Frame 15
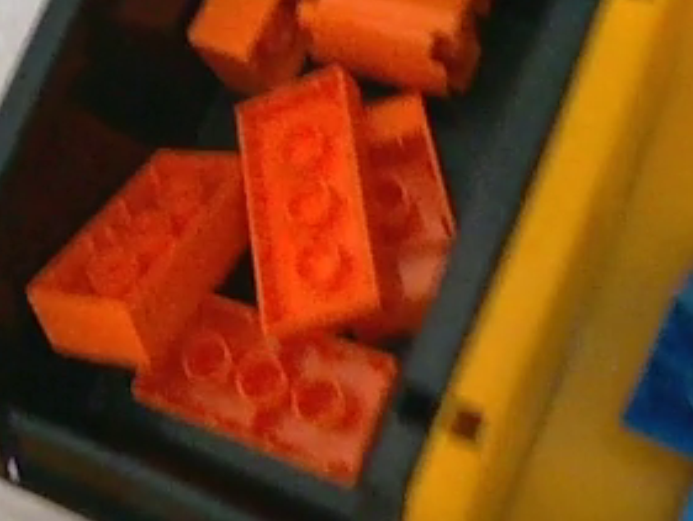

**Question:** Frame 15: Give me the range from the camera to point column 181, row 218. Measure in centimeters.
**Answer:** 25.3 cm

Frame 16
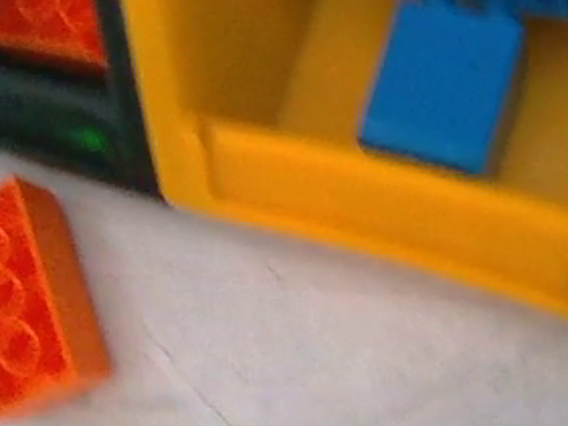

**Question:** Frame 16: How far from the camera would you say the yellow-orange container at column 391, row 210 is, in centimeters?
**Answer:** 17.9 cm

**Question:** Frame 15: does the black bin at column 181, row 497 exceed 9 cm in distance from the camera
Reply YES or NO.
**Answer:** YES

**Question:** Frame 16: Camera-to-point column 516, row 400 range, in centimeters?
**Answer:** 20.1 cm

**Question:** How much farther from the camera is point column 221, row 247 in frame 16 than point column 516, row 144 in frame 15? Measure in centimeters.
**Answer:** 5.2 cm

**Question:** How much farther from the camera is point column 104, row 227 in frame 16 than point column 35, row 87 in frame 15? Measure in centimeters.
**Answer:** 3.7 cm

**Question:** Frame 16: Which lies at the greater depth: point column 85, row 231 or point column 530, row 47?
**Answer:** Point column 85, row 231

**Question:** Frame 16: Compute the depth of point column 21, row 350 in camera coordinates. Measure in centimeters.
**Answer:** 23.2 cm

